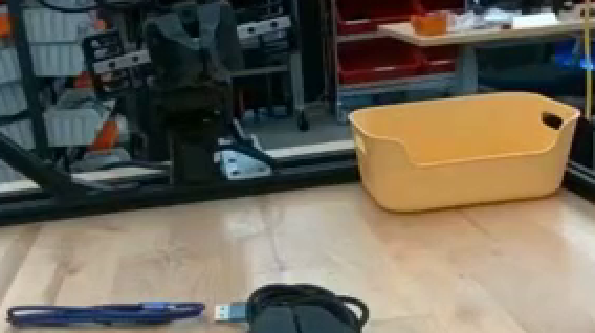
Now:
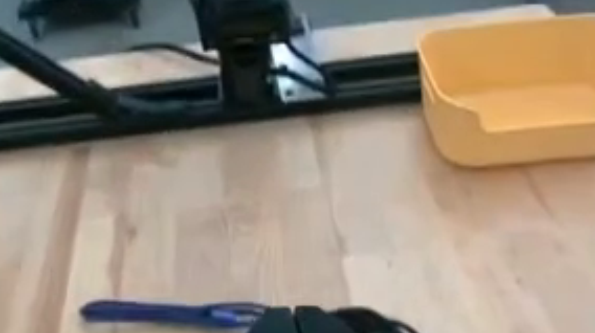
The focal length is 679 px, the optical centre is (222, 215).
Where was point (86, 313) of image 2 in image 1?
[14, 320]
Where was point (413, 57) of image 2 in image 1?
[350, 147]
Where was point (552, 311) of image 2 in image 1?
[494, 292]
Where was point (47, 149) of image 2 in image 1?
[0, 228]
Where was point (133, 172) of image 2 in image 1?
[81, 236]
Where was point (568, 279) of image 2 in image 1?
[509, 271]
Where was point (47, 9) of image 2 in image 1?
hidden
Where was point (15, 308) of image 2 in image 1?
out of view
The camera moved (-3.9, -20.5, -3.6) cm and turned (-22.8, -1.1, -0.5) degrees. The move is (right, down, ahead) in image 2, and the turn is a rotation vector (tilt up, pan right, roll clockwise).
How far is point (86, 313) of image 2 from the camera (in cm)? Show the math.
Match in image 1: (14, 320)
Lens distortion: small
With the camera's turn undone = (14, 320) rotated by (22.8, 1.1, 0.5) degrees = (25, 44)
Disparity in y = 44 - 313 = -269 px
Pixels from centre = 44 - 215 = -171 px
Depth = (focal length * move down - pixels from centre * move ahead) / disparity = (679 * (-20.5) - (-171) * (-3.6)) / (-269) = (-13919.5 - 615.6) / (-269) = -14535.1 / (-269) = 54.0 cm
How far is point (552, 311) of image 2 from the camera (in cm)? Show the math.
Match in image 1: (494, 292)
Lens distortion: small
With the camera's turn undone = (494, 292) rotated by (22.8, 1.1, 0.5) degrees = (520, 18)
Disparity in y = 18 - 311 = -293 px
Pixels from centre = 18 - 215 = -197 px
Depth = (focal length * move down - pixels from centre * move ahead) / disparity = (679 * (-20.5) - (-197) * (-3.6)) / (-293) = (-13919.5 - 709.2) / (-293) = -14628.7 / (-293) = 49.9 cm
